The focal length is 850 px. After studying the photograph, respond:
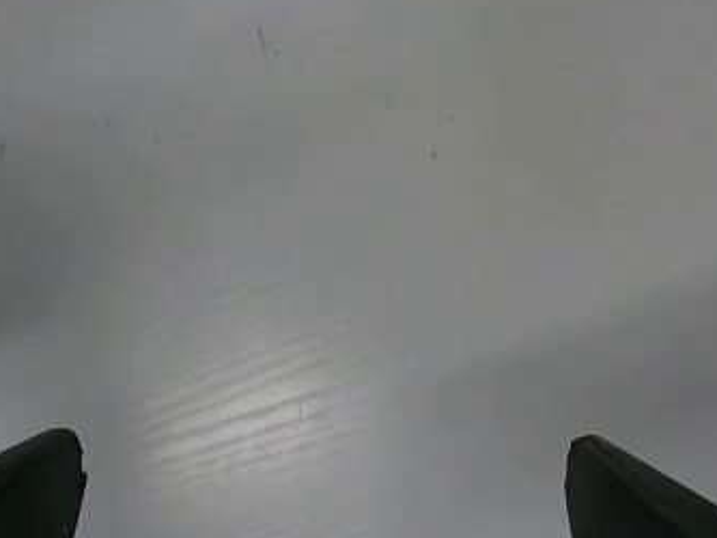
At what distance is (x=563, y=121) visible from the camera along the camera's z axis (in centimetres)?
31.6

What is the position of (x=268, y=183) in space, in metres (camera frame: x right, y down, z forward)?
(-0.035, -0.032, 0.331)

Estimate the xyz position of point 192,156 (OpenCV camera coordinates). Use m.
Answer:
(-0.065, -0.044, 0.337)

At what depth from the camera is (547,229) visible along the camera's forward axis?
312 millimetres

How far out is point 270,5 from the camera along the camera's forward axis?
0.339 metres

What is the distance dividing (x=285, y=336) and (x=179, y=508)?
0.259ft

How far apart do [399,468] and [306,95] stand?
0.146 metres

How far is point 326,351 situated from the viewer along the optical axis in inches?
12.58

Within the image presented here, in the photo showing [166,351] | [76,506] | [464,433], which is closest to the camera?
[76,506]

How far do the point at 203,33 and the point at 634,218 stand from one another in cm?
18.0

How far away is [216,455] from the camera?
321 millimetres

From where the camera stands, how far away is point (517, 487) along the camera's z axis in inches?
11.92

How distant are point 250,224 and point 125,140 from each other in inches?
2.46

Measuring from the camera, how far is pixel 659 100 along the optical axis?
312 millimetres

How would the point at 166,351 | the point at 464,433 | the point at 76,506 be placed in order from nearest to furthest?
the point at 76,506 < the point at 464,433 < the point at 166,351

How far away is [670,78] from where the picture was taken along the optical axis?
0.312 metres

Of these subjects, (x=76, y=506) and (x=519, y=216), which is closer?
(x=76, y=506)

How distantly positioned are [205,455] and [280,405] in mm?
36

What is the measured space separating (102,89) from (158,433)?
0.459ft

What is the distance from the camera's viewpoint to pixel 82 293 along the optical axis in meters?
0.337

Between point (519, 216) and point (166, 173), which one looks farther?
point (166, 173)

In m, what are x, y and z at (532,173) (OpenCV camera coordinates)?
(0.064, -0.035, 0.315)
